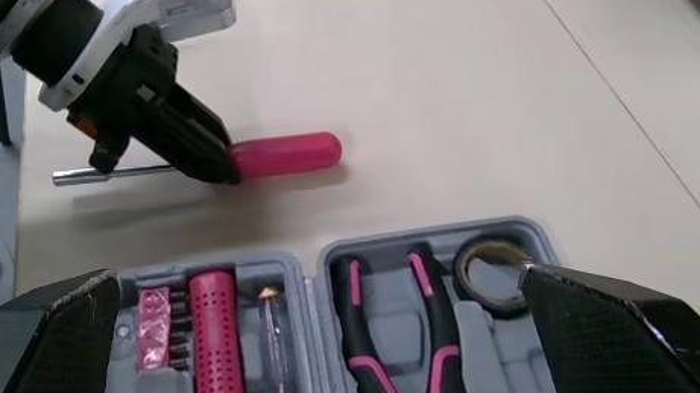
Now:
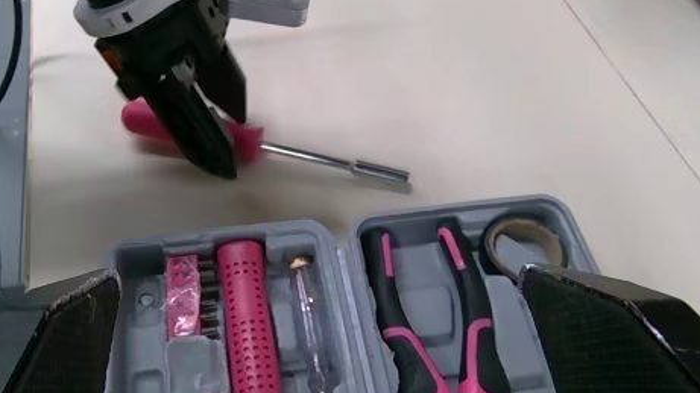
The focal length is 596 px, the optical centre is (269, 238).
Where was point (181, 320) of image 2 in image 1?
[150, 353]
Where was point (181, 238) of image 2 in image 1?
[153, 272]
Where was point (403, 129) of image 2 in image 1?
[380, 152]
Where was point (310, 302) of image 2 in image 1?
[277, 332]
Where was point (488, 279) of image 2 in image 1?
[457, 305]
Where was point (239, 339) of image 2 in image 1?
[205, 370]
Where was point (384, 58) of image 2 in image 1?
[365, 80]
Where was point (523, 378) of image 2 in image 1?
out of view
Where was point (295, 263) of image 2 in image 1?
[264, 293]
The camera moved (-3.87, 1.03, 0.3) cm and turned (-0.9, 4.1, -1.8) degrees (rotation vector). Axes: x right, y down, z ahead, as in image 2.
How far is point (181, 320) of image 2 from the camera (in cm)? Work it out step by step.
Match in image 1: (150, 353)
Lens distortion: small
Without the rotation = (150, 353) rotated by (0.9, -4.1, 1.8) degrees = (102, 341)
Disparity in x = 102 − 181 = -79 px
Pixels from centre = 102 − 269 = -167 px
Depth = (focal length × move right − pixels from centre × move ahead) / disparity = (596 × (-3.87) − (-167) × 0.3) / (-79) = (-2306.52 − (-50.1)) / (-79) = -2256.42 / (-79) = 28.6 cm
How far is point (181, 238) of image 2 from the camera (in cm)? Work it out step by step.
Match in image 1: (153, 272)
Lens distortion: small
Without the rotation = (153, 272) rotated by (0.9, -4.1, 1.8) degrees = (107, 259)
Disparity in x = 107 − 181 = -74 px
Pixels from centre = 107 − 269 = -162 px
Depth = (focal length × move right − pixels from centre × move ahead) / disparity = (596 × (-3.87) − (-162) × 0.3) / (-74) = (-2306.52 − (-48.6)) / (-74) = -2257.92 / (-74) = 30.5 cm
